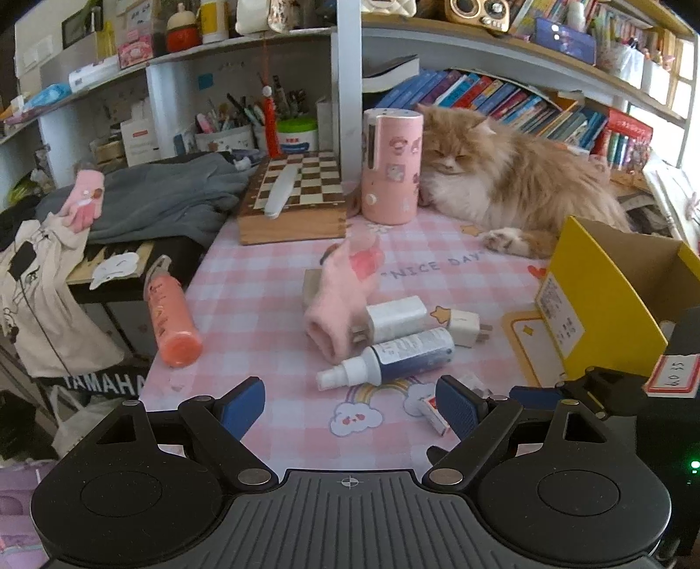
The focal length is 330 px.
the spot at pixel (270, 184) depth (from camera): 47.1 cm
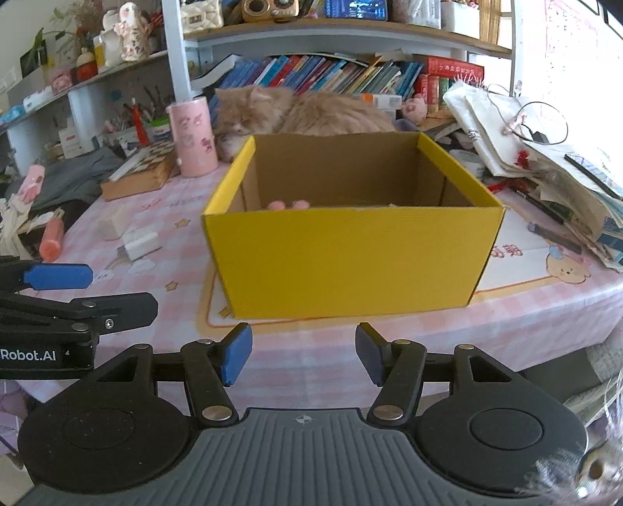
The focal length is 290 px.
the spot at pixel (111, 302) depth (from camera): 12.0 cm
